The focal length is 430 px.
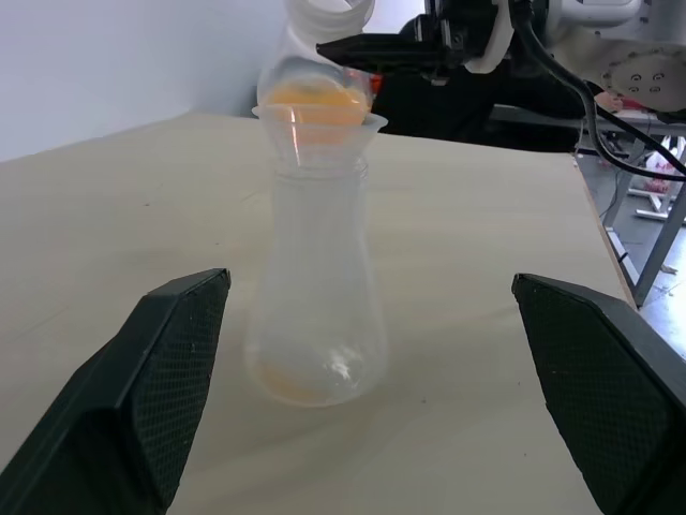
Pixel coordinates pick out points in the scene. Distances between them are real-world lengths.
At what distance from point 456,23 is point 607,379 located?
24.9cm

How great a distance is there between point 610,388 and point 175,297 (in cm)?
7.4

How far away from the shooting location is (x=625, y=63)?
0.879 ft

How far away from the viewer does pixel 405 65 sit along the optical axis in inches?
10.52

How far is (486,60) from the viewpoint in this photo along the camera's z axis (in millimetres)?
266

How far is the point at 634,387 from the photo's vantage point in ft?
0.202

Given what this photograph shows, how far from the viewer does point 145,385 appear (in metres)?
0.061

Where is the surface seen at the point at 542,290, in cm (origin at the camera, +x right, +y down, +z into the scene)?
(4.3, 0.7, 9.0)

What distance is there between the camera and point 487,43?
0.260m

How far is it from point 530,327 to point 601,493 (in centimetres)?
3.5

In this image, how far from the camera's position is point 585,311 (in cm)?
7.4

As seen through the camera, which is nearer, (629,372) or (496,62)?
(629,372)

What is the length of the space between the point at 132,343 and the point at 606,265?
463 mm

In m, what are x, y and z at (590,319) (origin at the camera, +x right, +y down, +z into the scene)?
(0.043, 0.010, 0.073)

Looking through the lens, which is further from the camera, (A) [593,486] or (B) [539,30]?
(B) [539,30]

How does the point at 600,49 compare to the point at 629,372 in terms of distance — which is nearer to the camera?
the point at 629,372

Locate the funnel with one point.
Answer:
(318, 130)

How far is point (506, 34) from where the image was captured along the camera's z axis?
252mm
